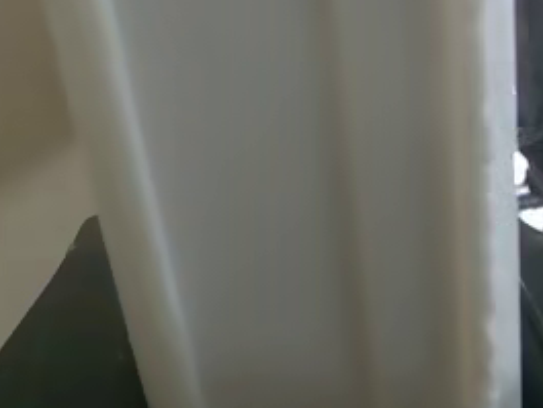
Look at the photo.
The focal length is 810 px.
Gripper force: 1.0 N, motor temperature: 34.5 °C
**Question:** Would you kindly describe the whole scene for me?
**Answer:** A pale, ridged surface fills most of the view and looks blurred. To its left there is a beige area above a dark, angular shape. Along the right edge is a dark strip with a few bright white spots.

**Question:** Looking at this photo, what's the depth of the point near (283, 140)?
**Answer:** I'd estimate 56 mm.

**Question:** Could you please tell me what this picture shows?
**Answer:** It shows a blurry close-up of a smooth, pale grey-white surface with ridges running along it, with darker areas at its sides.

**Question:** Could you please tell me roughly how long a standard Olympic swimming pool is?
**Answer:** It is 50 metres long.

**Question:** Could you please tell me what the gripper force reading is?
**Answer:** It is 1.0 N.

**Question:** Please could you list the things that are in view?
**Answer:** A large pale ridged object, a dark angular shape, a beige background area and a dark strip with bright spots.

